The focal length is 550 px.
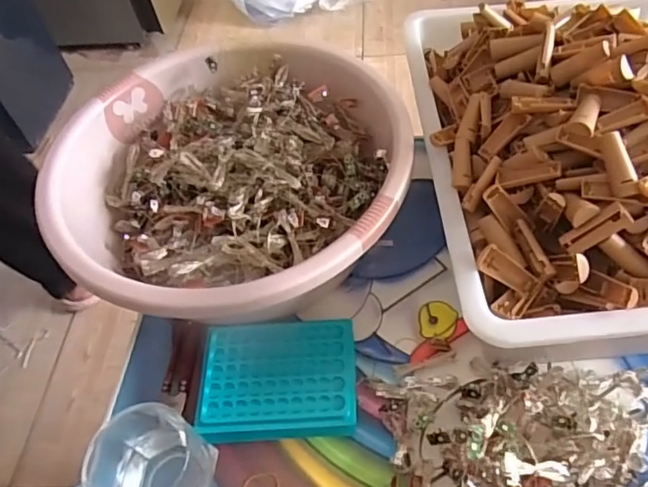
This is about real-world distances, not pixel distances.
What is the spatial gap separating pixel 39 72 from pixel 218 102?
1283mm

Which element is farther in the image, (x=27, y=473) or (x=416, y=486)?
(x=27, y=473)

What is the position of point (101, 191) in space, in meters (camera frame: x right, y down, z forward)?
(-0.223, -0.053, 0.566)

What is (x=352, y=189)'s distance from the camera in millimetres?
548

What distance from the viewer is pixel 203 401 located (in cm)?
46.6

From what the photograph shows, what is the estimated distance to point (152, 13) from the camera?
163.8 cm

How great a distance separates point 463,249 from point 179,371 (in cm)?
28.4

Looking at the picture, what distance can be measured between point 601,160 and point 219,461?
38.4cm

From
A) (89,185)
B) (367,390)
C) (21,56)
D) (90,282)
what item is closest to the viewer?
(90,282)

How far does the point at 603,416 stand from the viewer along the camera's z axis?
0.438 meters

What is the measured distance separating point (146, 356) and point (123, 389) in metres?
0.035

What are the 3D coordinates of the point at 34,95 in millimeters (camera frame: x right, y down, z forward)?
(-769, -396, 1498)

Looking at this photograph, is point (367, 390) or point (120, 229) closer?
point (367, 390)

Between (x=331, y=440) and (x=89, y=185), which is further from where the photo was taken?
(x=89, y=185)

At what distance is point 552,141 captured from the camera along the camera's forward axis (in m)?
0.412

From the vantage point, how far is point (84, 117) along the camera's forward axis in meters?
0.540

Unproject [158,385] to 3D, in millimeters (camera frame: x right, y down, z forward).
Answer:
(-149, 128, 516)

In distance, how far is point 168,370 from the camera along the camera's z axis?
0.521 metres

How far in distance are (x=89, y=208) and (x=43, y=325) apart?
30.14 inches

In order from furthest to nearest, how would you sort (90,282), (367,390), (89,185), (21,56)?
1. (21,56)
2. (89,185)
3. (367,390)
4. (90,282)

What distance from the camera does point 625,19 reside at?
0.453 meters

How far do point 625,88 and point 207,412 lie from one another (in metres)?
0.428

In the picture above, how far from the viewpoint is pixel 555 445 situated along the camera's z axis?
0.424 m
